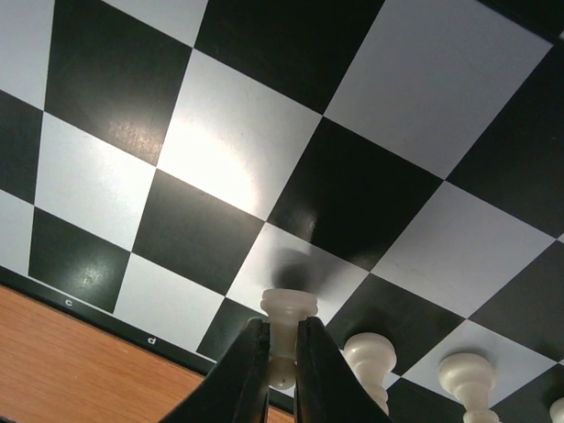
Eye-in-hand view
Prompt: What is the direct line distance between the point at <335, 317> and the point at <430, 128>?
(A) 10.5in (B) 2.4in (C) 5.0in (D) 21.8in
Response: (B)

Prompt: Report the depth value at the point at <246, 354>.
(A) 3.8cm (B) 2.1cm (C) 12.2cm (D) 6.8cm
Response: (D)

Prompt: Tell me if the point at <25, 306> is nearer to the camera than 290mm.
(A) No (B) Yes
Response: (B)

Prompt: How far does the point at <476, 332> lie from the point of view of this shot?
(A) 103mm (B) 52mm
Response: (A)

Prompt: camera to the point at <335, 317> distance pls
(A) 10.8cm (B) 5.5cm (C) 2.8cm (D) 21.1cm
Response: (A)

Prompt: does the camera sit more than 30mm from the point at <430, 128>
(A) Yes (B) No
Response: (A)

